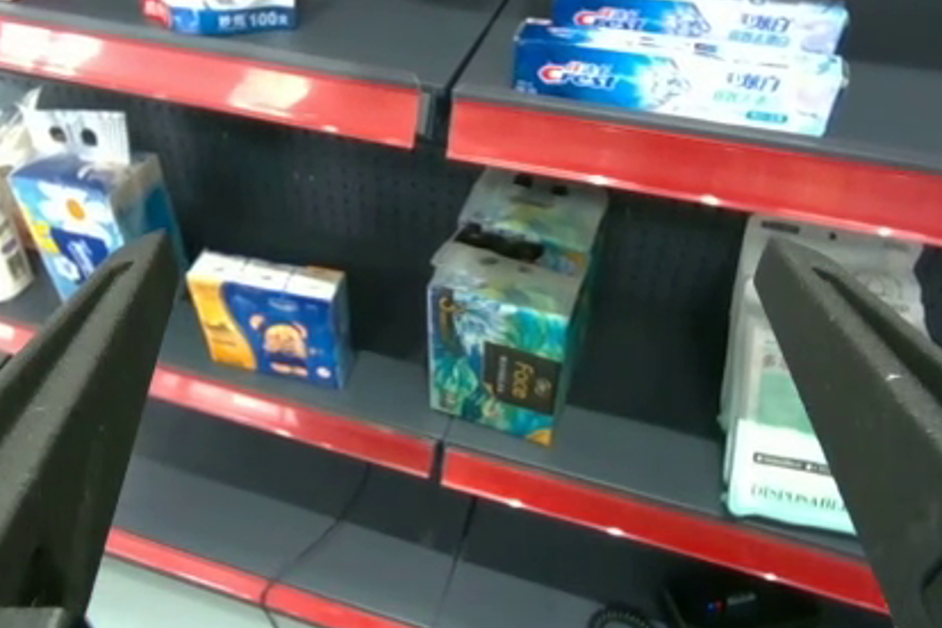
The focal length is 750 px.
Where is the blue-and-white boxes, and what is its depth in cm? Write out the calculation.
Position in the image: (676, 76)
Edge pixels: (514, 58), (835, 97)
Span in the image = √((835 − 514)² + (97 − 58)²) = 323 px
Real span ≈ 19.6 cm
Depth = focal length × real span / span in the image = 750 × 19.6 / 323 = 45.5 cm
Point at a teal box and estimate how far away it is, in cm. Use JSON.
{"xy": [501, 326], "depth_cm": 66.9}
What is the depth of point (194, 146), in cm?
96.9
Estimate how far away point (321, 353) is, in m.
0.77
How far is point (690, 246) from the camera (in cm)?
86.3
